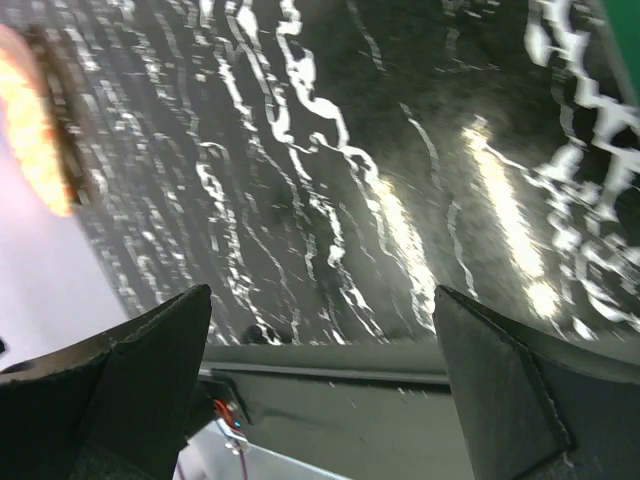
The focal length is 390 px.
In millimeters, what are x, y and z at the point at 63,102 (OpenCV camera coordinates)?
(-390, -212, 580)

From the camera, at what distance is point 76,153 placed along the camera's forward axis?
2.053 ft

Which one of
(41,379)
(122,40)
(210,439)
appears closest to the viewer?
(41,379)

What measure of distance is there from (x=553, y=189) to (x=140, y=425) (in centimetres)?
18.9

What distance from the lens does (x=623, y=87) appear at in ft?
0.50

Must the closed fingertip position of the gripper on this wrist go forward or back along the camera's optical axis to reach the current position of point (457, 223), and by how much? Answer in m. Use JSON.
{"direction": "forward", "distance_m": 0.073}

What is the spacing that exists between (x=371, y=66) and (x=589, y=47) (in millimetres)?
106

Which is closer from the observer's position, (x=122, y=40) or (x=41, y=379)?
(x=41, y=379)

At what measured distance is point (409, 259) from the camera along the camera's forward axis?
0.26 m

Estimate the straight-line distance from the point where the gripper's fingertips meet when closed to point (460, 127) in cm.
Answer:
11.9

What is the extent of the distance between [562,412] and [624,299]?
147mm

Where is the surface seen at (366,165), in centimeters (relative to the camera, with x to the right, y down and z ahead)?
(2.7, -5.0, 25.0)

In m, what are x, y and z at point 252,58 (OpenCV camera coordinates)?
(-0.052, -0.134, 0.281)

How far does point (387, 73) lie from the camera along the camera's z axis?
0.710 ft

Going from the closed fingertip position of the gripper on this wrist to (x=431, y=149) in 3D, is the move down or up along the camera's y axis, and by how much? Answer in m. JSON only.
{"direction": "up", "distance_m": 0.072}

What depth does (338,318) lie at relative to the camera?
0.33 m

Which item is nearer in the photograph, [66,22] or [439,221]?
[439,221]

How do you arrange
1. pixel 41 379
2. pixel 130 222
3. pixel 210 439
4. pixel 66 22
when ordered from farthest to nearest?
pixel 210 439 > pixel 130 222 > pixel 66 22 > pixel 41 379

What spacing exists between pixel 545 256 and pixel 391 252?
0.10 metres

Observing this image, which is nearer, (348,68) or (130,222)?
(348,68)

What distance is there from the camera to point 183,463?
841mm

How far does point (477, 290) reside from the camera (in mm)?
230

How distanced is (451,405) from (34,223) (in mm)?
829

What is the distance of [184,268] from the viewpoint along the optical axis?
1.664 ft

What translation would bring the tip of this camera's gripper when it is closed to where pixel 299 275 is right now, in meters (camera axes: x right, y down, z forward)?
(-0.020, 0.008, 0.194)

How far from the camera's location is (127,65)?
1.335ft

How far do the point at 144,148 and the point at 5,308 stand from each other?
510mm
